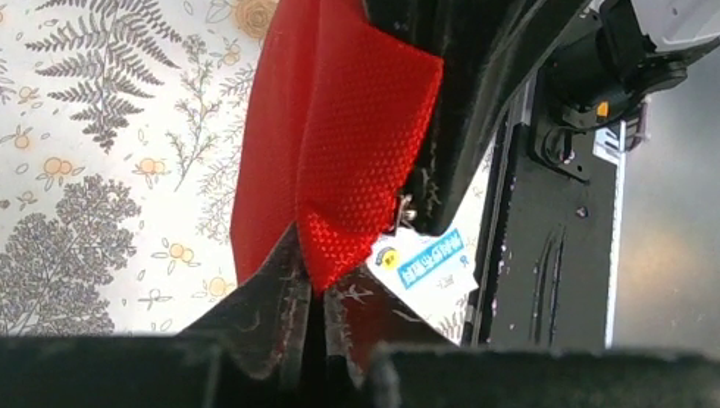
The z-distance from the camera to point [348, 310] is 0.092 m.
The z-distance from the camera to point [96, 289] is 0.390 m.
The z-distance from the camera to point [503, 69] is 0.121 m.
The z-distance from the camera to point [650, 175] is 0.657 m.
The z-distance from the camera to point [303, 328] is 0.086 m.
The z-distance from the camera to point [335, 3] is 0.110 m.
